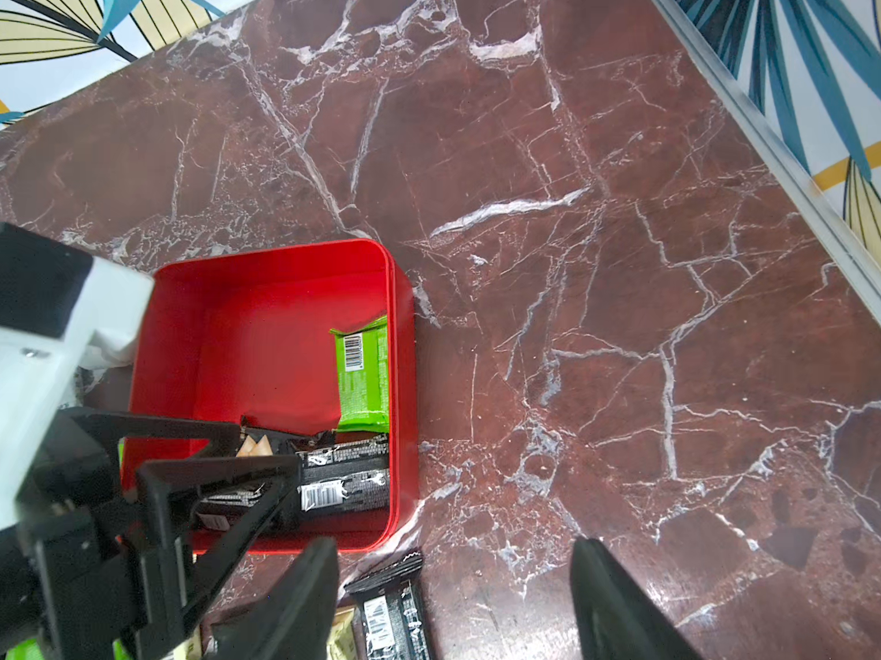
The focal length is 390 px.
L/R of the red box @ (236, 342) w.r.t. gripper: Left
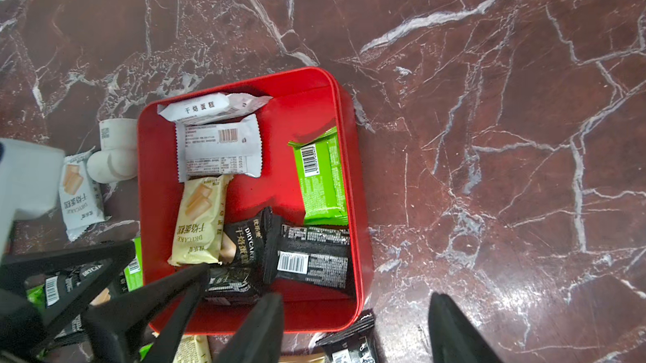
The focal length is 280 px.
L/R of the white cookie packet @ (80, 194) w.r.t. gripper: Left
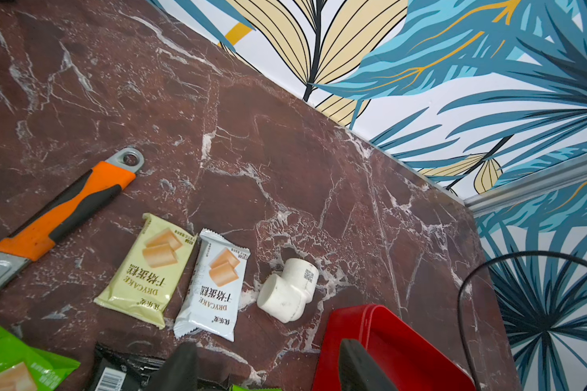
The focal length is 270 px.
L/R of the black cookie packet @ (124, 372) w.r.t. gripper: Left
